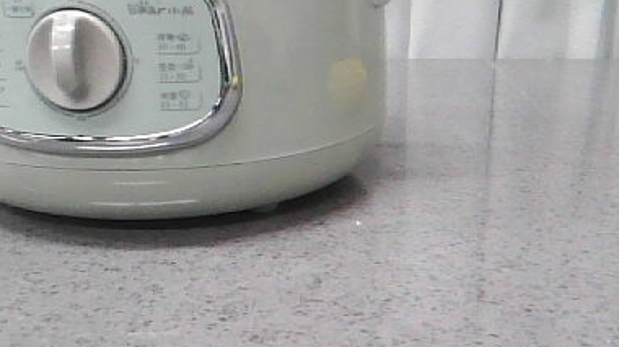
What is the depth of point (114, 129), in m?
0.33
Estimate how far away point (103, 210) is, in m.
0.35
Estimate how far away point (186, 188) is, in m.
0.35
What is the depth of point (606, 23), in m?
0.84
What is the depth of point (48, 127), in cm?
32.9
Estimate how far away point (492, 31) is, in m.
0.82
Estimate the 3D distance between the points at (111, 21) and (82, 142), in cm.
4.9
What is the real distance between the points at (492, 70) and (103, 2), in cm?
59.4
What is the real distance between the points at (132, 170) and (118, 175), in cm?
0.7
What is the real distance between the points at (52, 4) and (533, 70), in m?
0.62
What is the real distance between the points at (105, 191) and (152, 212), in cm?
2.2
